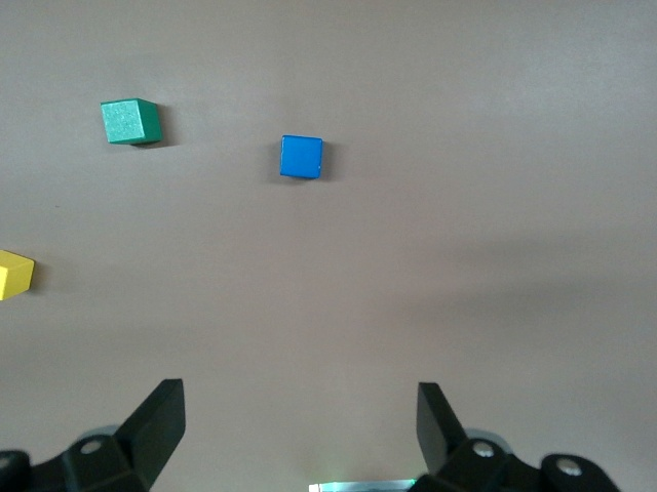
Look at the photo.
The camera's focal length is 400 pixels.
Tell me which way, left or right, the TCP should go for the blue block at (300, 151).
left
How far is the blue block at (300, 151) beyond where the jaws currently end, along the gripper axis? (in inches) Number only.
13.5
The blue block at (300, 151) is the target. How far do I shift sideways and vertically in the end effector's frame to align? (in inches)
left: 0.9, then up: 5.5
